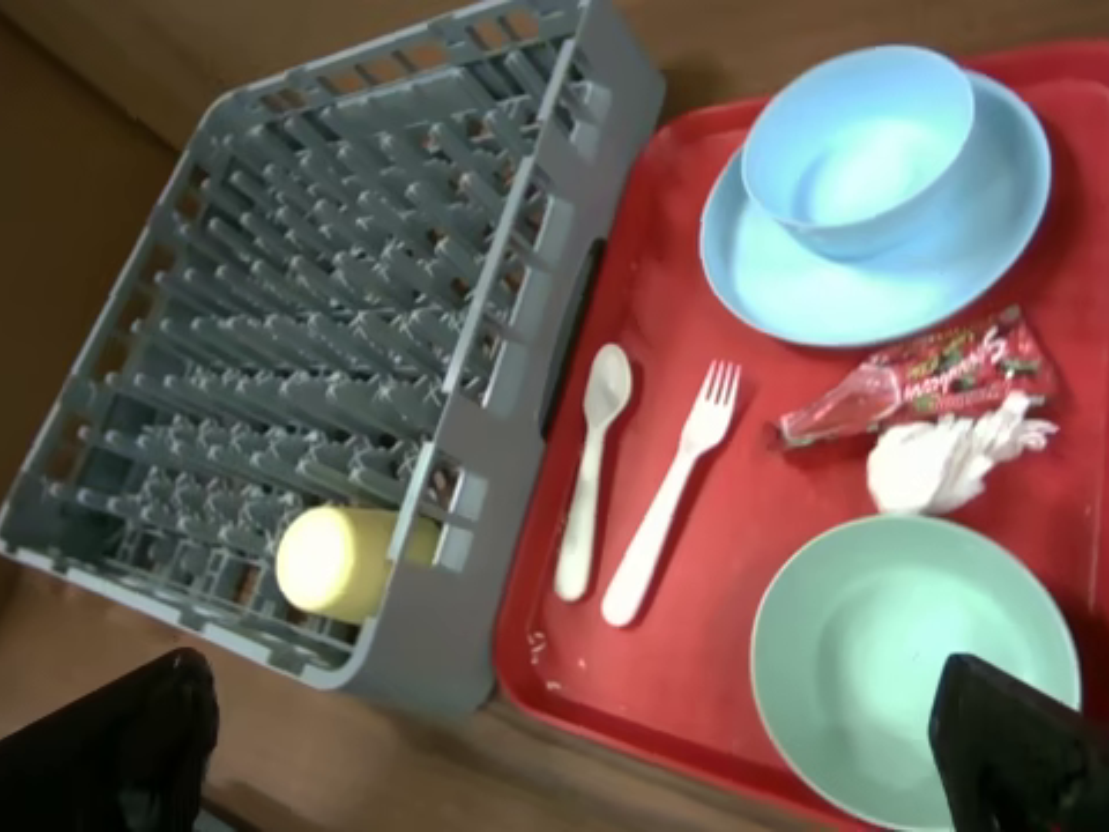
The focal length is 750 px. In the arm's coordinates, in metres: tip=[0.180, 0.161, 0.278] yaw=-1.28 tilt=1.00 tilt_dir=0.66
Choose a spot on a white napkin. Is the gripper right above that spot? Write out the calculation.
White napkin: at (932, 461)
Going straight down, the gripper lands at: (909, 766)
Error right in the image ~ 0.035 m
Error up in the image ~ 0.124 m
Image right, in the arm's axes = (cos(yaw), sin(yaw)) = (cos(-1.28), sin(-1.28)) = (0.287, -0.958)
Image up, in the arm's axes = (-sin(yaw), cos(yaw)) = (0.958, 0.287)
Move = error right * image right + error up * image up = 0.035 * (0.287, -0.958) + 0.124 * (0.958, 0.287) = (0.129, 0.002) m
Goal = tip + move = (0.180, 0.161) + (0.129, 0.002) = (0.309, 0.163) m
Distance to move = sqrt(0.129**2 + 0.002**2) = 0.129 m
Lined up (within 0.02 m)? 0.129 >= 0.02, so no
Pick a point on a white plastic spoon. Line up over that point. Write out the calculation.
White plastic spoon: at (608, 389)
Going straight down, the gripper lands at: (909, 766)
Error right in the image ~ -0.136 m
Error up in the image ~ 0.215 m
Image right, in the arm's axes = (cos(yaw), sin(yaw)) = (cos(-1.28), sin(-1.28)) = (0.287, -0.958)
Image up, in the arm's axes = (-sin(yaw), cos(yaw)) = (0.958, 0.287)
Move = error right * image right + error up * image up = -0.136 * (0.287, -0.958) + 0.215 * (0.958, 0.287) = (0.167, 0.192) m
Goal = tip + move = (0.180, 0.161) + (0.167, 0.192) = (0.347, 0.353) m
Distance to move = sqrt(0.167**2 + 0.192**2) = 0.254 m
Lined up before the move (within 0.02 m)? 0.254 >= 0.02, so no
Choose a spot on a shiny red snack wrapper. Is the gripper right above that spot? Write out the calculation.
Shiny red snack wrapper: at (946, 373)
Going straight down, the gripper lands at: (909, 766)
Error right in the image ~ 0.049 m
Error up in the image ~ 0.175 m
Image right, in the arm's axes = (cos(yaw), sin(yaw)) = (cos(-1.28), sin(-1.28)) = (0.287, -0.958)
Image up, in the arm's axes = (-sin(yaw), cos(yaw)) = (0.958, 0.287)
Move = error right * image right + error up * image up = 0.049 * (0.287, -0.958) + 0.175 * (0.958, 0.287) = (0.182, 0.003) m
Goal = tip + move = (0.180, 0.161) + (0.182, 0.003) = (0.362, 0.164) m
Distance to move = sqrt(0.182**2 + 0.003**2) = 0.182 m
Lined up (within 0.02 m)? 0.182 >= 0.02, so no
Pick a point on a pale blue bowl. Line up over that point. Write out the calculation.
Pale blue bowl: at (860, 135)
Going straight down, the gripper lands at: (909, 766)
Error right in the image ~ 0.036 m (as if seen from straight overhead; perspective puts the point's pixel left of the landing spot)
Error up in the image ~ 0.338 m
Image right, in the arm's axes = (cos(yaw), sin(yaw)) = (cos(-1.28), sin(-1.28)) = (0.287, -0.958)
Image up, in the arm's axes = (-sin(yaw), cos(yaw)) = (0.958, 0.287)
Move = error right * image right + error up * image up = 0.036 * (0.287, -0.958) + 0.338 * (0.958, 0.287) = (0.334, 0.063) m
Goal = tip + move = (0.180, 0.161) + (0.334, 0.063) = (0.514, 0.224) m
Distance to move = sqrt(0.334**2 + 0.063**2) = 0.340 m
Lined up before the move (within 0.02 m)? 0.340 >= 0.02, so no
